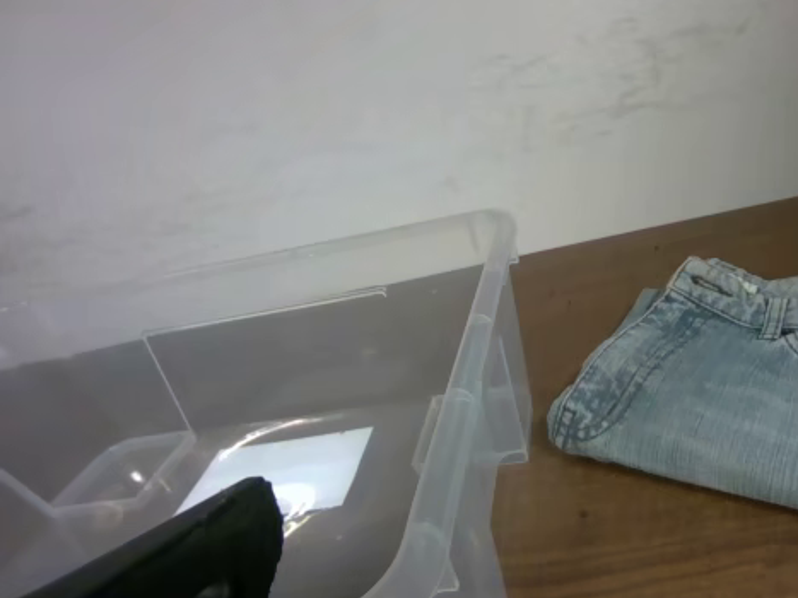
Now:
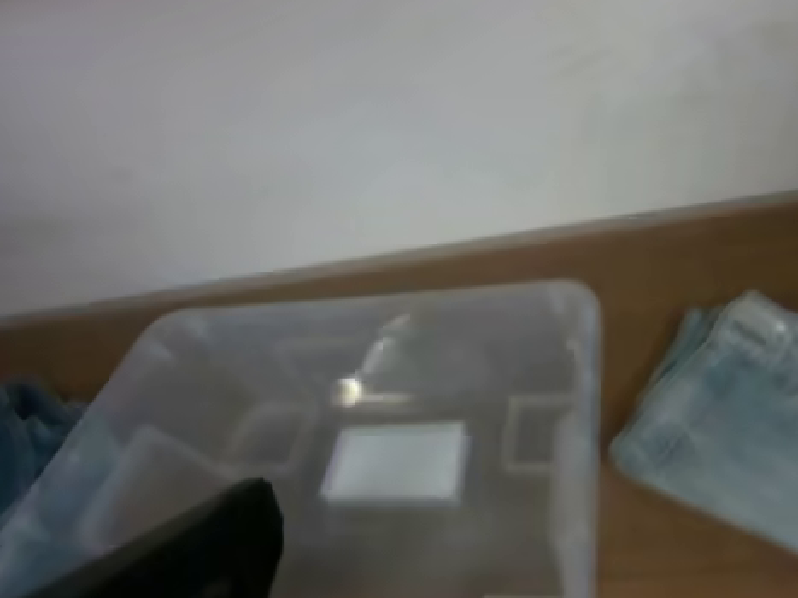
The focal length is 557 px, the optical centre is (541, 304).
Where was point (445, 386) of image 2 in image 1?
[355, 395]
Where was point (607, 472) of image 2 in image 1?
[548, 460]
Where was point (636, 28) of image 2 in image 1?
[565, 27]
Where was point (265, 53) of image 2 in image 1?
[193, 63]
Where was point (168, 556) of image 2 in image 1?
on the gripper
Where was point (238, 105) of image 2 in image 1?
[161, 120]
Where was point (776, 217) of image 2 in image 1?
[734, 225]
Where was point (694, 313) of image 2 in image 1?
[649, 291]
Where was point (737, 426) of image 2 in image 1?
[705, 370]
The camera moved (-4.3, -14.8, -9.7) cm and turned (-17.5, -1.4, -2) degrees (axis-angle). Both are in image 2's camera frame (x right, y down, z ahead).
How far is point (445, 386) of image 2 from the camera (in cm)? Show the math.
Same point in image 1: (355, 395)
Lens distortion: small
Without the rotation = (355, 395) rotated by (17.5, 1.4, 2) degrees = (370, 217)
Shift in y = 217 - 386 = -169 px
Pixels from centre = 217 - 304 = -87 px
Depth = (focal length * move down - pixels from centre * move ahead) / shift = (557 * (-14.8) - (-87) * (-9.7)) / (-169) = (-8243.6 - 843.9) / (-169) = -9087.5 / (-169) = 53.8 cm
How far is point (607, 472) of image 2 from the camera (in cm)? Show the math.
Same point in image 1: (548, 460)
Lens distortion: small
Without the rotation = (548, 460) rotated by (17.5, 1.4, 2) degrees = (559, 286)
Shift in y = 286 - 472 = -186 px
Pixels from centre = 286 - 304 = -18 px
Depth = (focal length * move down - pixels from centre * move ahead) / shift = (557 * (-14.8) - (-18) * (-9.7)) / (-186) = (-8243.6 - 174.6) / (-186) = -8418.2 / (-186) = 45.3 cm
